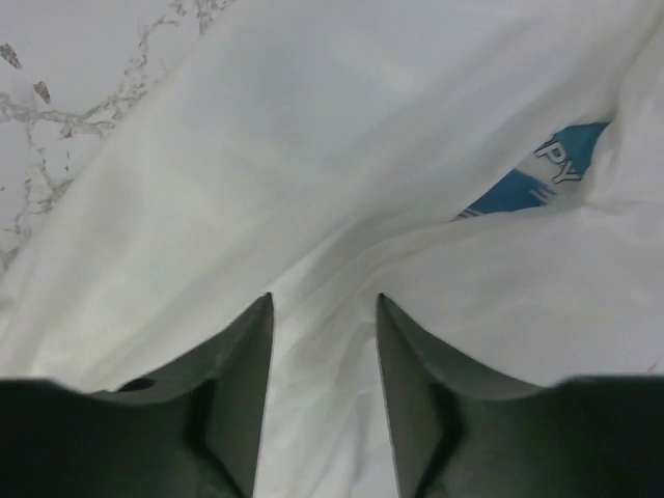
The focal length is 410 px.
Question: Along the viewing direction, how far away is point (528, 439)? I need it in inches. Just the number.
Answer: 2

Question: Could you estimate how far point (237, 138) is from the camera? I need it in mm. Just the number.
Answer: 177

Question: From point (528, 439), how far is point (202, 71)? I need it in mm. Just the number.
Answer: 177

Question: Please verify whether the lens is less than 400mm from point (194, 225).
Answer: Yes.

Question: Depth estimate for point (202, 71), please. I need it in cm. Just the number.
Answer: 17

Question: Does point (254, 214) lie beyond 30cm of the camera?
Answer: No.

